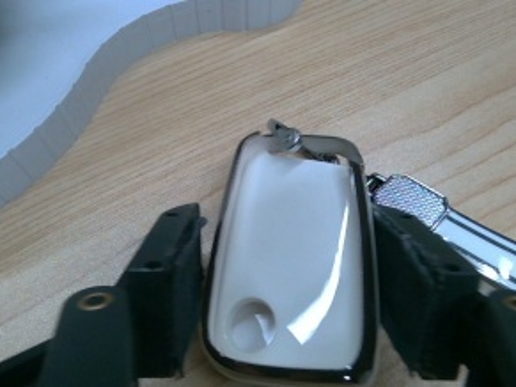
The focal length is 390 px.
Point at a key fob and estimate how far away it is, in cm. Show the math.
Position in the image: (289, 318)
Endpoints: (213, 247), (374, 263)
Apparent span = sqrt((374 - 213)^2 + (263 - 247)^2) = 162 px
True span ≈ 3.4 cm
Depth = focal length * true span / apparent span = 390 * 3.4 / 162 = 8.2 cm
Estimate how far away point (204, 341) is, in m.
0.076
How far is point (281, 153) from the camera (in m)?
0.096
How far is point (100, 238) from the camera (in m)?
0.115
